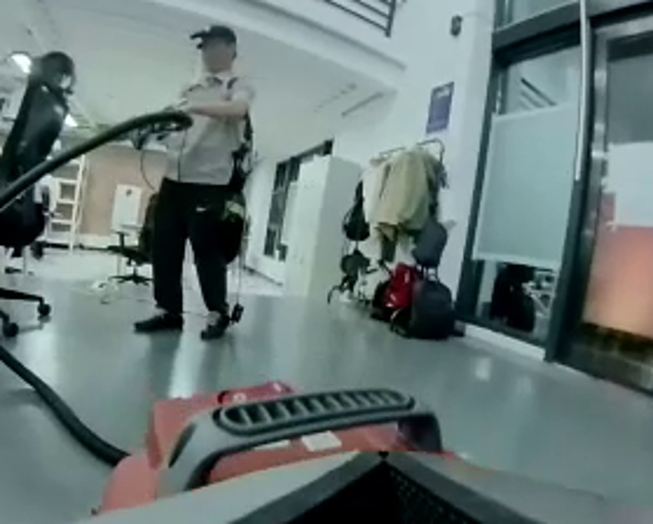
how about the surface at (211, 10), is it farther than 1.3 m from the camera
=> Yes.
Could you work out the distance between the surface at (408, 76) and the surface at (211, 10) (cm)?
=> ~202 cm.
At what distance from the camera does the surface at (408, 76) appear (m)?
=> ~3.45 m.
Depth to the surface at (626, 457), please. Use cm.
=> ~85 cm.
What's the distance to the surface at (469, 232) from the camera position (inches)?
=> ~114 in.
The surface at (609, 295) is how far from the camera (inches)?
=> ~71 in.
